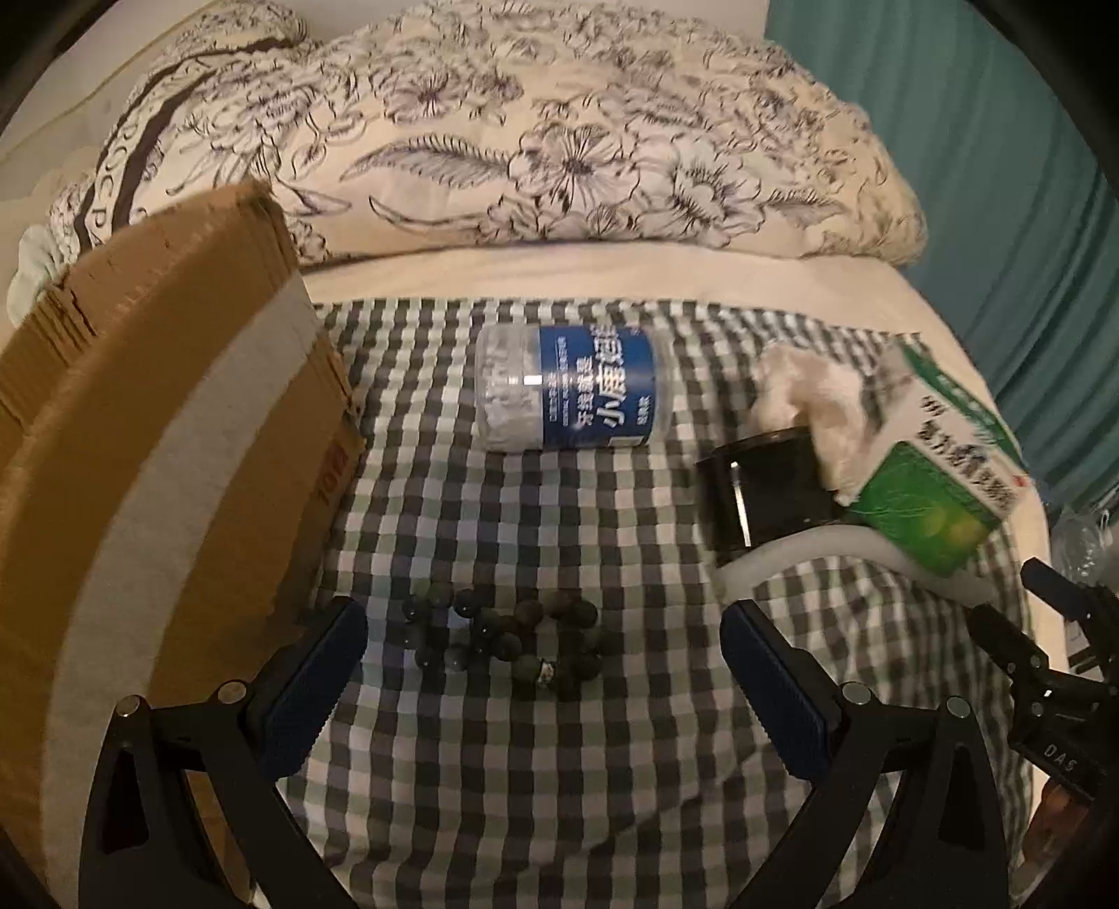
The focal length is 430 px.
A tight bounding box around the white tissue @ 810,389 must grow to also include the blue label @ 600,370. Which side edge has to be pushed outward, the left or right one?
left
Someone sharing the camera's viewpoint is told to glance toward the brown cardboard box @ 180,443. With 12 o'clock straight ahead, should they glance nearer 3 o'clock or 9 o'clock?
9 o'clock
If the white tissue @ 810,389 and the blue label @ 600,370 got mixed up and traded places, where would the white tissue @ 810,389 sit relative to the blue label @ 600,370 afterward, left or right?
left
